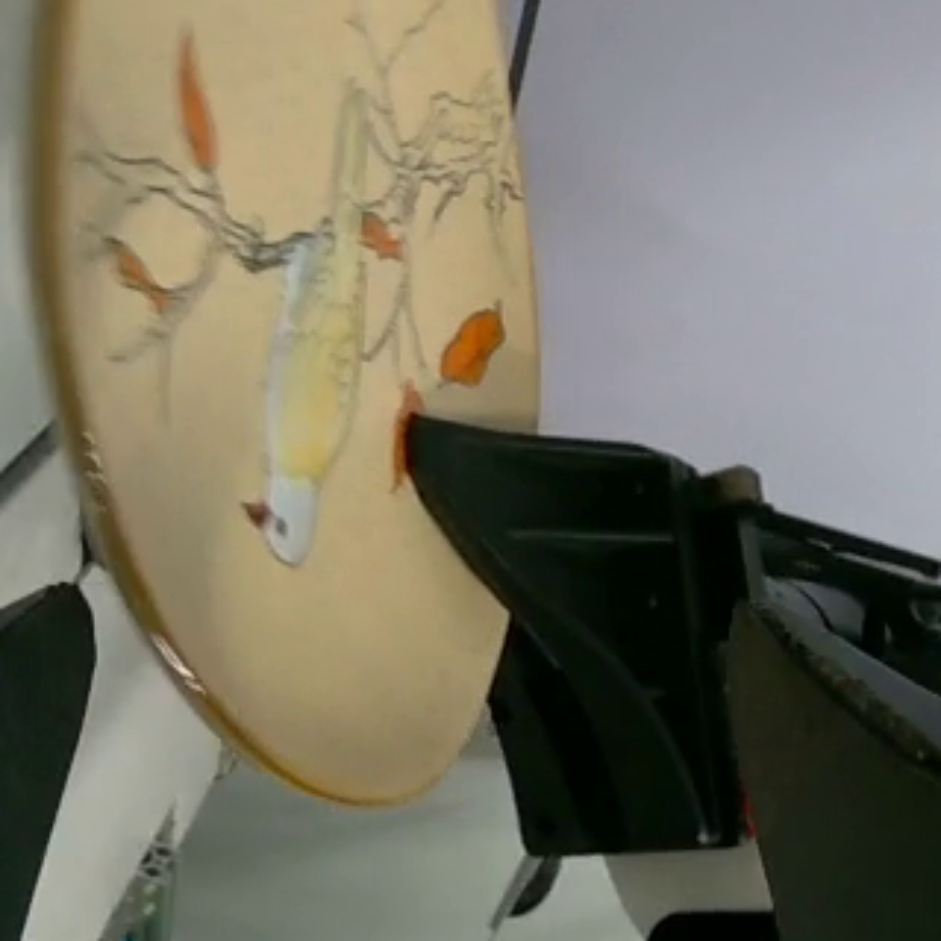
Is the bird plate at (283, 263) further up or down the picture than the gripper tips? Up
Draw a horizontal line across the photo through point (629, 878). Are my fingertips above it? Yes
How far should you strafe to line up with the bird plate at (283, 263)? Left 2.4 centimeters
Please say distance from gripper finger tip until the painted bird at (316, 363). 8.0 centimeters
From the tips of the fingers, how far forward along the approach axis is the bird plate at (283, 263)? 7.5 centimeters
